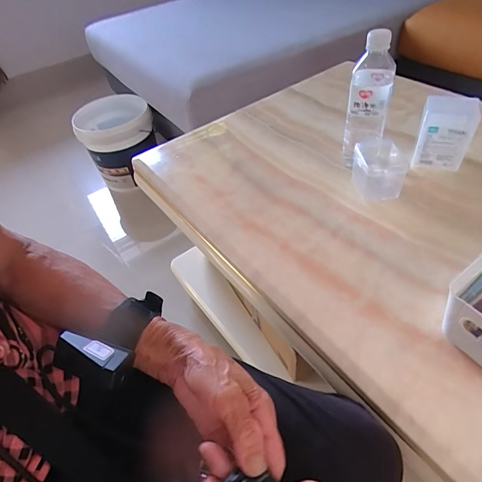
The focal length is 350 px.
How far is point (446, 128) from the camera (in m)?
0.551
